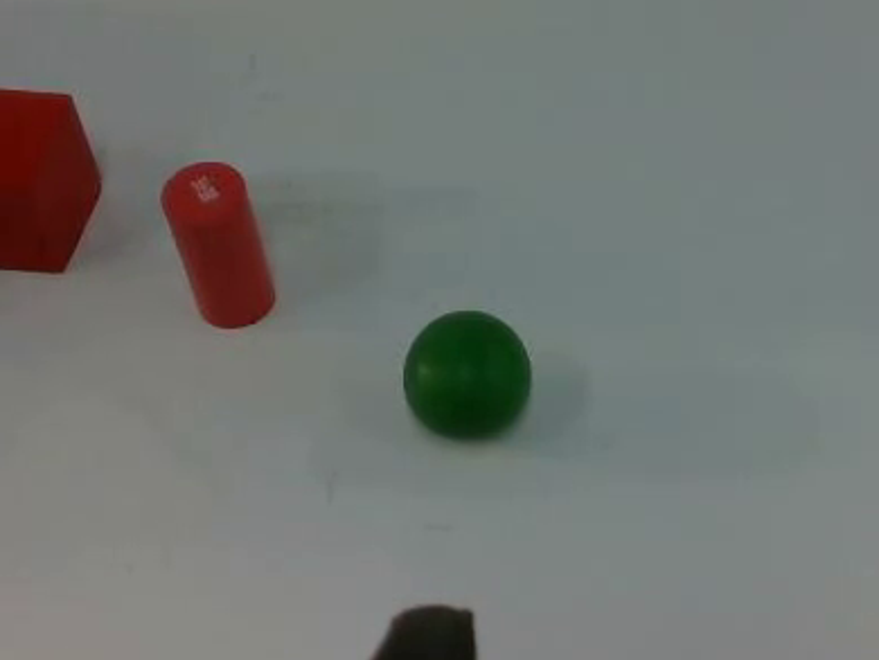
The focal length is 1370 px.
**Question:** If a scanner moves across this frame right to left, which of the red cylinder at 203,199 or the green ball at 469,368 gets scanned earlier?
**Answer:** the green ball

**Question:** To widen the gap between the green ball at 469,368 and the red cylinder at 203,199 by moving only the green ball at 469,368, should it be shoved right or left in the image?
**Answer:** right

